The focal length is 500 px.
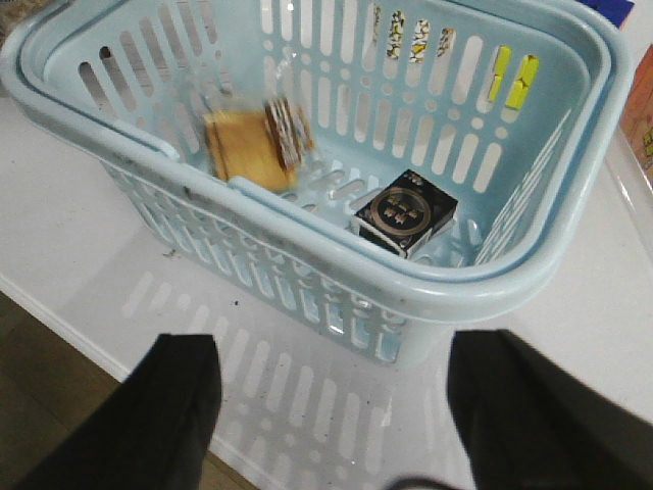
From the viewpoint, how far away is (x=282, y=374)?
367 millimetres

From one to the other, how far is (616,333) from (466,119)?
0.196 meters

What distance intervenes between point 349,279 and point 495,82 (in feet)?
0.698

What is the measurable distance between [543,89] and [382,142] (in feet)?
0.488

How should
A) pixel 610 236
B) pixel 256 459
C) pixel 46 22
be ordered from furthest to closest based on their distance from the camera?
1. pixel 610 236
2. pixel 256 459
3. pixel 46 22

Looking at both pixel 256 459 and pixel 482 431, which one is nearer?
pixel 482 431

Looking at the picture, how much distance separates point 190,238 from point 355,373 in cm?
15.5

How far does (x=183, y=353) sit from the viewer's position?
0.331 feet

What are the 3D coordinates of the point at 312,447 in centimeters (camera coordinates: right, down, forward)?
(-0.7, 14.4, 34.0)

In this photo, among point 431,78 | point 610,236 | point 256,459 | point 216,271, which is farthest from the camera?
point 610,236

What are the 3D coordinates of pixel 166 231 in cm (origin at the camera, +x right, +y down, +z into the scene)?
(-12.1, -0.2, 38.8)

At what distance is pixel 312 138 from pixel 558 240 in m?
0.311

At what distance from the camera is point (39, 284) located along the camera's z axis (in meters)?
0.410

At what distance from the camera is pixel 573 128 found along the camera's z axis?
248 millimetres

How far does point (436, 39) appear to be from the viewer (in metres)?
0.347

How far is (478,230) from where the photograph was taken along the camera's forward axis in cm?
42.6

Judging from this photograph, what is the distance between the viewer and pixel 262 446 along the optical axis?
0.341 m

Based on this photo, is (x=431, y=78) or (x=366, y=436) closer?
(x=366, y=436)

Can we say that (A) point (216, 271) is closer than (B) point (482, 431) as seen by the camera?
No

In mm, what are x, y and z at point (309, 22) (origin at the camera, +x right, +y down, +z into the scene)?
(-11, -165, 396)

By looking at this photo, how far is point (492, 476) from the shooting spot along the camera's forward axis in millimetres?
87

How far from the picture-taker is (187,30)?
399 mm

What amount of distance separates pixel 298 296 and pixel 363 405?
9.5 cm
